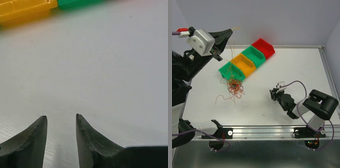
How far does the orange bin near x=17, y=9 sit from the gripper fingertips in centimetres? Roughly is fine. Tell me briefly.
23 cm in a straight line.

